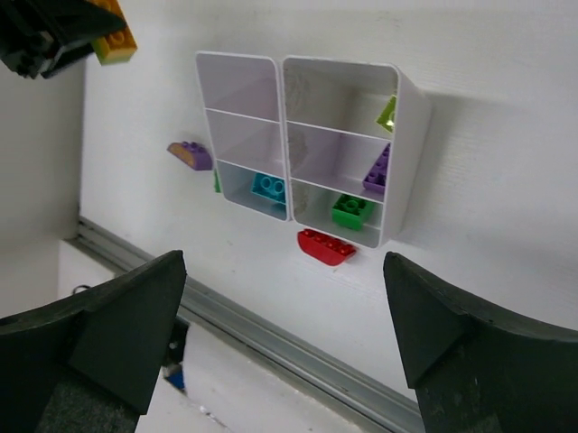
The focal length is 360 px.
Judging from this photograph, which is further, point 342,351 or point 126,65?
point 126,65

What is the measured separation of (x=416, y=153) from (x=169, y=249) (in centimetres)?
41.9

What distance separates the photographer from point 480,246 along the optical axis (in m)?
0.336

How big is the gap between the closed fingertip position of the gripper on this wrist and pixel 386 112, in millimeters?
243

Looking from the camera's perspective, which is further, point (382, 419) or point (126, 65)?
point (126, 65)

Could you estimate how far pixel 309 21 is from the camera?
15.73 inches

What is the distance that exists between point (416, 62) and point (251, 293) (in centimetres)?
35.0

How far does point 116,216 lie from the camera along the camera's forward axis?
0.644 metres

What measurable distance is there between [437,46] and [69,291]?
0.823 m

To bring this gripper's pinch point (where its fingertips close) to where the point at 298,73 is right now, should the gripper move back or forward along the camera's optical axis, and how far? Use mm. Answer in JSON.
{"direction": "forward", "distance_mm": 141}

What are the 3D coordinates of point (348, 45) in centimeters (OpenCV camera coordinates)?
(5.5, -18.2, 38.0)

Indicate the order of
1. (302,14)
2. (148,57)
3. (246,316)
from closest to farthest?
(302,14)
(246,316)
(148,57)

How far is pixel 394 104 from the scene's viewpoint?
0.336 meters

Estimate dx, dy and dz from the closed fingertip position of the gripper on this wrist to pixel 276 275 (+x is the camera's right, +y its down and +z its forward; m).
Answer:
(-0.021, 0.062, 0.318)

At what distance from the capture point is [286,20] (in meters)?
0.414

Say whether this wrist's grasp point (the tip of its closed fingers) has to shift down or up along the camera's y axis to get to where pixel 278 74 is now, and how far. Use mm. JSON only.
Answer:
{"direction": "up", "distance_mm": 128}

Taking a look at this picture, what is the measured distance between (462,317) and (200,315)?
1.741ft

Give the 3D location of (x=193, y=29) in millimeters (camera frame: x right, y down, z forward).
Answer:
(-144, -259, 492)

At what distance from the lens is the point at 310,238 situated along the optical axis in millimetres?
398

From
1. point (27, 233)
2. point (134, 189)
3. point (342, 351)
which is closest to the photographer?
point (342, 351)

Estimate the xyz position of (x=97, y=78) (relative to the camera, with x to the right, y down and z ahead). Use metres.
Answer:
(-0.355, -0.242, 0.623)

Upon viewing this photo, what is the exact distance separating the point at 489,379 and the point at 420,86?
0.332 metres

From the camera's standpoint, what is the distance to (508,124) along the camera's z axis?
312 mm

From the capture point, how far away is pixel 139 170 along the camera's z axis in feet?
1.939

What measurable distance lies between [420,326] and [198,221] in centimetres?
46.7

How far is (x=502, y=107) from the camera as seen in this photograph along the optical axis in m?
0.313

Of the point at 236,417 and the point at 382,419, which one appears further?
the point at 236,417
